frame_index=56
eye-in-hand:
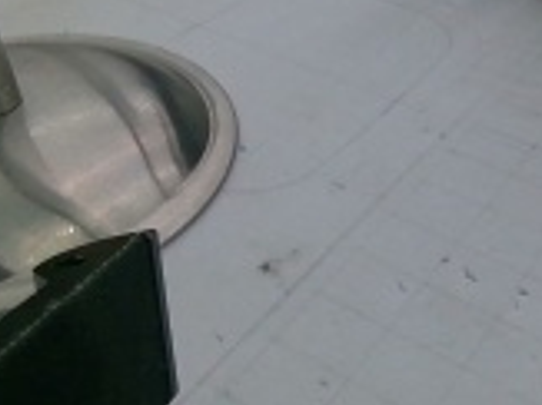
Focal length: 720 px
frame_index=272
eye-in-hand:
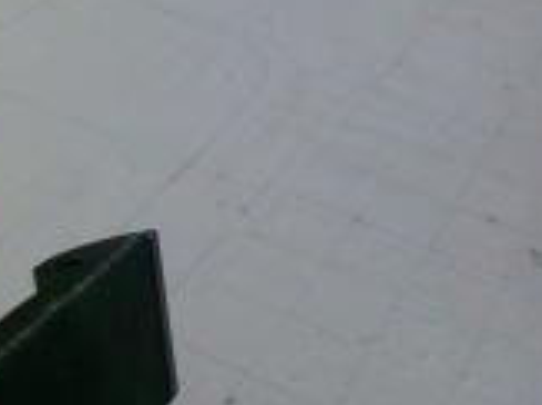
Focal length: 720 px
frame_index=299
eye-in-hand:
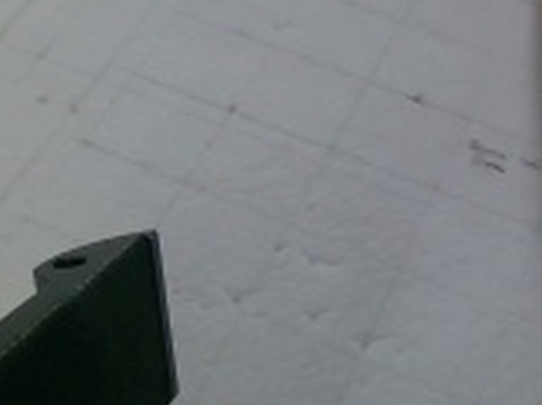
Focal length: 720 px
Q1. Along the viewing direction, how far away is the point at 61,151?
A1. 6.4 in or so.

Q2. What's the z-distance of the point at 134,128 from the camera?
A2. Roughly 6.4 in.

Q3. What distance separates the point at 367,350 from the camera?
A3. 5.3 in, roughly.

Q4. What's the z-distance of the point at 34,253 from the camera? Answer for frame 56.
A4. Looks like 8.7 in.

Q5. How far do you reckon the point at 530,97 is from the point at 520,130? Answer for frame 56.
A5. Estimated: 0.9 in.

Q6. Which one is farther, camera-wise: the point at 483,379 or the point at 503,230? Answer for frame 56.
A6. The point at 503,230 is more distant.

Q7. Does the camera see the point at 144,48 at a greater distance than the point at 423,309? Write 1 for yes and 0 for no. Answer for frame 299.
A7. 1

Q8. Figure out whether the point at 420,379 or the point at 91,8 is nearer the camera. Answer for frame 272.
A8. The point at 420,379 sits closer.

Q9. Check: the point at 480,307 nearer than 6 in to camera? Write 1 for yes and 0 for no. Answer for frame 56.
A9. 0

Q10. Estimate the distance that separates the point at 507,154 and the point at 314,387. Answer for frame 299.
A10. About 2.5 in, straight-line.

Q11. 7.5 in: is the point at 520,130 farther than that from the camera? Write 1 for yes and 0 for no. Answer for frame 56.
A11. 1

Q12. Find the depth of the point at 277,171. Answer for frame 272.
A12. 9.1 in.

